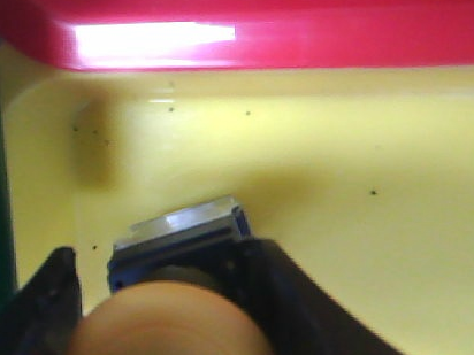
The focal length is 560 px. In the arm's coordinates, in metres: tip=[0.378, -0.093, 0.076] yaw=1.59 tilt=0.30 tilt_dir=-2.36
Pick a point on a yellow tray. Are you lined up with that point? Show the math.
Yellow tray: pixel (387, 176)
Where the gripper would land: (170, 289)
Error right in the image ≈ 0.051 m
Error up in the image ≈ 0.012 m
Image right, in the arm's axes = (cos(yaw), sin(yaw)) = (cos(1.59), sin(1.59)) = (-0.019, 1.000)
Image up, in the arm's axes = (-sin(yaw), cos(yaw)) = (-1.000, -0.019)
Move = error right × image right + error up × image up = 0.051 × (-0.019, 1.000) + 0.012 × (-1.000, -0.019) = (-0.013, 0.051) m
New position = tip + move = (0.378, -0.093) + (-0.013, 0.051) = (0.365, -0.042) m
Length of the move = √((-0.013)² + 0.051²) = 0.053 m
Lined up (within 0.02 m)? 0.053 ≥ 0.02, so no
